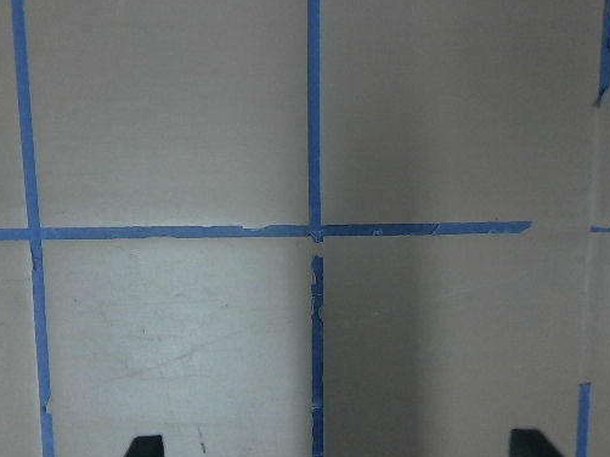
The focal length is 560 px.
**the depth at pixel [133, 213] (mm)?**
The camera is 474 mm from pixel [133, 213].

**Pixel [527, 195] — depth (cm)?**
The depth is 48.9 cm.

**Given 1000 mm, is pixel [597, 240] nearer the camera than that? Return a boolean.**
True

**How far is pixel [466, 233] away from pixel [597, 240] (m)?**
Looks like 0.115 m.

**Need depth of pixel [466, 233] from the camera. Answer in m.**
It's about 0.489 m away.

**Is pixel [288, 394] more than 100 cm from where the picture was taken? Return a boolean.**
False

